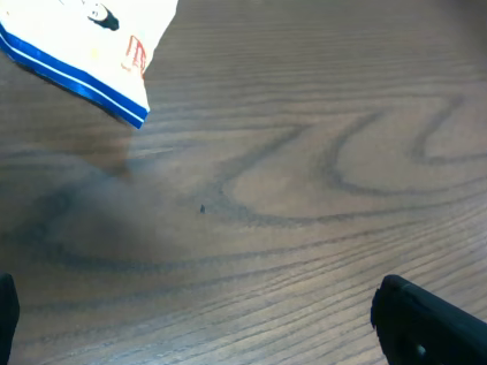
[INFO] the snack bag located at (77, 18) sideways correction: left 5.8cm
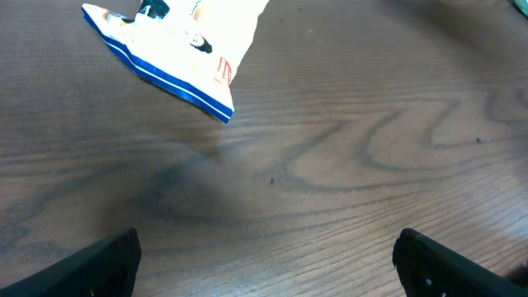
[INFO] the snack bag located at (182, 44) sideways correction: left 5.8cm
